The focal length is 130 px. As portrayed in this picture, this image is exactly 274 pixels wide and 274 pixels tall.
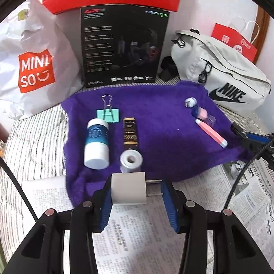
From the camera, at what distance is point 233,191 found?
179 mm

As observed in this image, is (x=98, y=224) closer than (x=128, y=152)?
Yes

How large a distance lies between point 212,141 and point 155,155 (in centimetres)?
13.6

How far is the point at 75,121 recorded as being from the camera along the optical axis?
20.5 cm

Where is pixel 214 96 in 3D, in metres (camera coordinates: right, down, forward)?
(0.229, -0.123, 0.322)

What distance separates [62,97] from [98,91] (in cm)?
10.2

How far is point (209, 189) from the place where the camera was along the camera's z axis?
0.184m

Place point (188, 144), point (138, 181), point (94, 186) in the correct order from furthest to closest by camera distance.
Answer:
point (188, 144)
point (94, 186)
point (138, 181)

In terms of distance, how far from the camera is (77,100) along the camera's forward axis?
0.787 ft

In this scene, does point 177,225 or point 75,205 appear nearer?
point 177,225

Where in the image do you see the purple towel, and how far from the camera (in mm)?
(157, 118), 267 mm

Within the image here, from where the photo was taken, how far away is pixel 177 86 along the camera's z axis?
30.6cm

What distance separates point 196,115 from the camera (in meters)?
0.276

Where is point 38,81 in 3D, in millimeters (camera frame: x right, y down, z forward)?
(-196, -115, 184)

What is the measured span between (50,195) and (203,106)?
39.0 centimetres

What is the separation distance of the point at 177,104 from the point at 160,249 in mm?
304

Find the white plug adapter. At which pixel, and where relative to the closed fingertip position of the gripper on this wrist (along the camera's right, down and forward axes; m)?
[128, 188], offset (-0.008, -0.003, -0.030)

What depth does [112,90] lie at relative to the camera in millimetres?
268

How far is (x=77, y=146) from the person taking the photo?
0.176 metres
